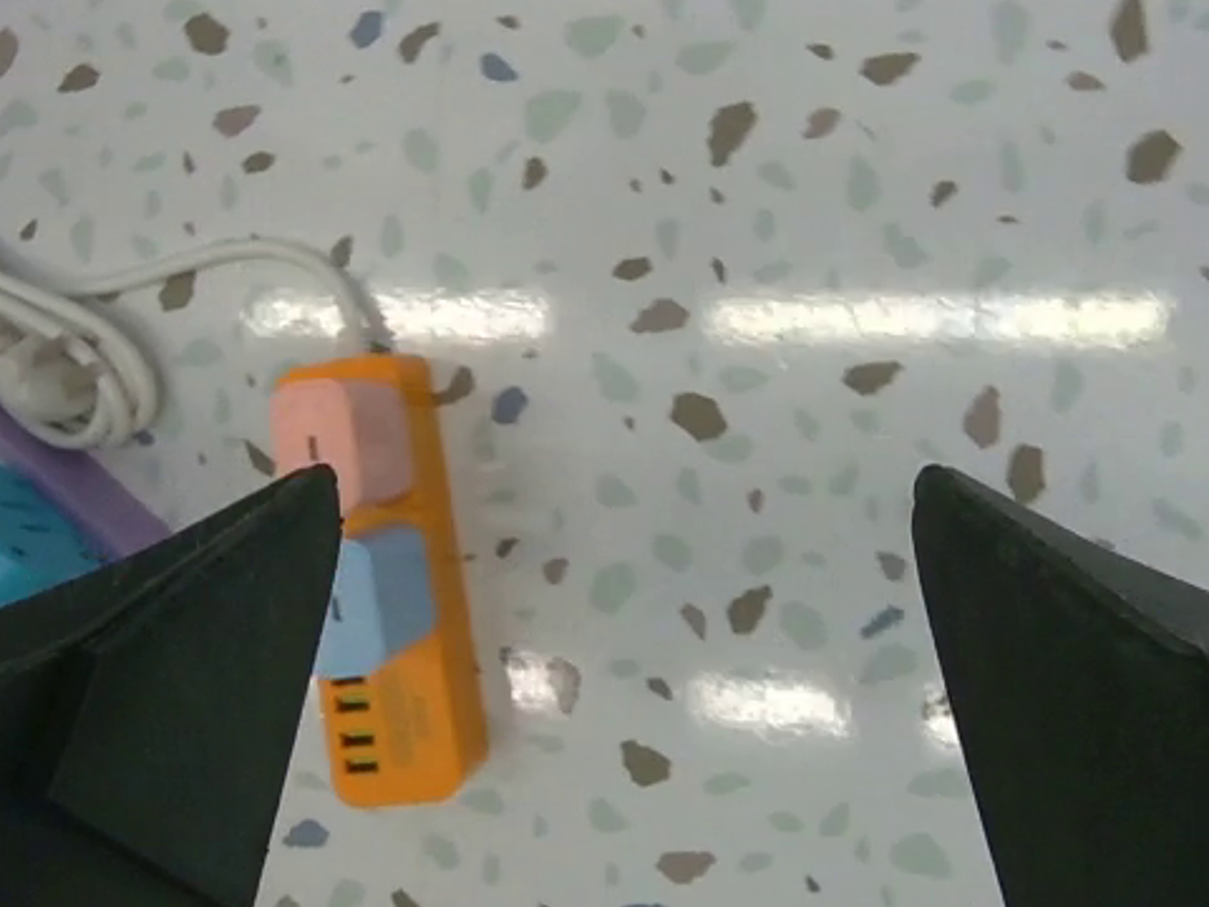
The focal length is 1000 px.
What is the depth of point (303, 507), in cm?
13.4
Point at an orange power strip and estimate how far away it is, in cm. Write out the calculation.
Position in the image: (424, 699)
Opposite edges: (344, 357), (416, 805)
Size in the image = sqrt((416 - 344)^2 + (805 - 357)^2) = 454 px
Actual size: about 15.9 cm
Distance from the camera = focal length * actual size / size in the image = 1000 * 15.9 / 454 = 35.0 cm
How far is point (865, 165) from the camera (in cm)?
34.5
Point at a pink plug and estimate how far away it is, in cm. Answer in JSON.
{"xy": [341, 434], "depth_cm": 31.0}
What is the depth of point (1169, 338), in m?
0.32
